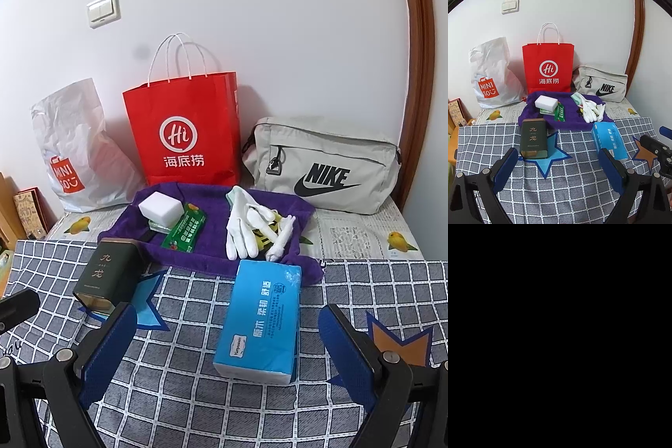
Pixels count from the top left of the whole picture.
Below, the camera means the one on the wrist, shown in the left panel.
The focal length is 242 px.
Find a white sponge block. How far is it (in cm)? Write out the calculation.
Position in the image: (159, 206)
Opposite edges: (154, 222), (167, 196)
Apparent size = sqrt((167 - 154)**2 + (222 - 196)**2) = 29 px
Real size ~ 5.5 cm
Depth = focal length * real size / apparent size = 242 * 5.5 / 29 = 45.9 cm
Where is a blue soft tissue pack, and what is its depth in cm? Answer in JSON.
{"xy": [262, 321], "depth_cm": 26.6}
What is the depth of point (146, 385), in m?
0.261
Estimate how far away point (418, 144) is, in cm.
47.9
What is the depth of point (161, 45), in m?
0.425
